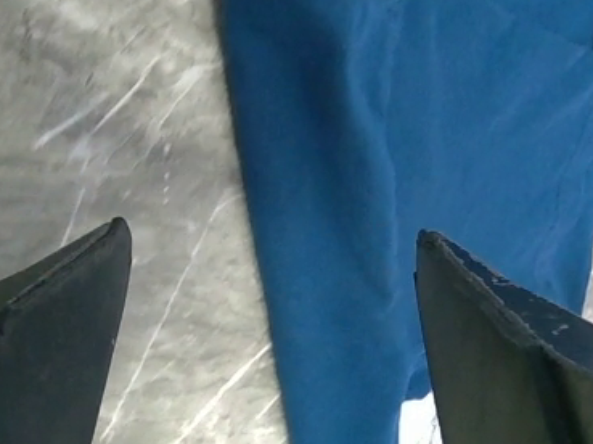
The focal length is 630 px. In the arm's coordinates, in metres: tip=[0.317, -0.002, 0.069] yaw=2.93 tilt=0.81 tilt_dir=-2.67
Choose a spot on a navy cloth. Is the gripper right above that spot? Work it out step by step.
Navy cloth: at (421, 86)
Spot straight below the gripper: (154, 162)
Error right in the image ≈ 0.110 m
Error up in the image ≈ 0.008 m
Image right, in the arm's axes = (cos(yaw), sin(yaw)) = (cos(2.93), sin(2.93)) = (-0.978, 0.210)
Image up, in the arm's axes = (-sin(yaw), cos(yaw)) = (-0.210, -0.978)
Move = error right · image right + error up · image up = 0.110 · (-0.978, 0.210) + 0.008 · (-0.210, -0.978) = (-0.109, 0.015) m
Goal = tip + move = (0.317, -0.002) + (-0.109, 0.015) = (0.208, 0.013) m
Length of the move = √((-0.109)² + 0.015²) = 0.110 m
Lined up (within 0.02 m)? 0.110 ≥ 0.02, so no
